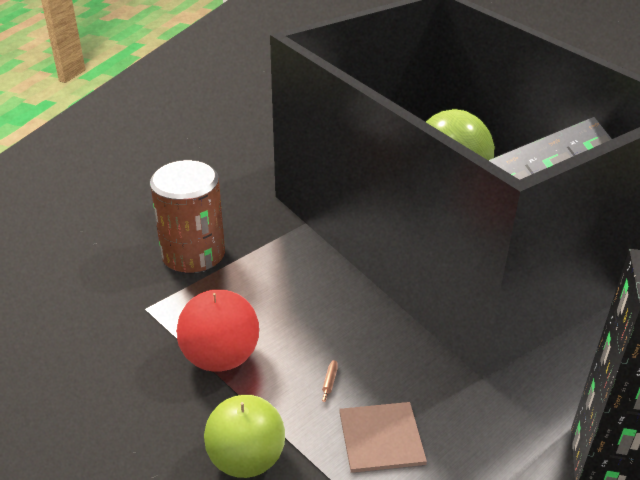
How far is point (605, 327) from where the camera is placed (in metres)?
0.613

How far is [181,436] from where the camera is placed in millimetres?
689

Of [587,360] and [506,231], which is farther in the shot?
[587,360]

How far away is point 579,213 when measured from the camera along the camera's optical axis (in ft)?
2.251

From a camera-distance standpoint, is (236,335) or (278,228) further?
(278,228)

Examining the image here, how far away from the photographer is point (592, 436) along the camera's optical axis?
60.9 cm

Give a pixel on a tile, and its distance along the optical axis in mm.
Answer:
(381, 437), 682 mm

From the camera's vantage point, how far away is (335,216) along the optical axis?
876 mm

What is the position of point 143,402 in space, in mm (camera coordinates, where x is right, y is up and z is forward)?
(-167, -154, 720)

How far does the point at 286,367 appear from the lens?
29.69 inches

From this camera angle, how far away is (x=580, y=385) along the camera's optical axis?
2.423 feet

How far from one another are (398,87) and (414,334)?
0.364 meters

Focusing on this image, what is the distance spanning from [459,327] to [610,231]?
6.83 inches

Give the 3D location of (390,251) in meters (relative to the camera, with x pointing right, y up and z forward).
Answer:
(0.074, -0.012, 0.804)

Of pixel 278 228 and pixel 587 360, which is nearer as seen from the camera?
pixel 587 360

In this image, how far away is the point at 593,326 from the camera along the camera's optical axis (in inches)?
31.63

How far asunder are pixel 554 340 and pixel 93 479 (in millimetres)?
467

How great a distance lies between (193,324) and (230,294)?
0.048 meters
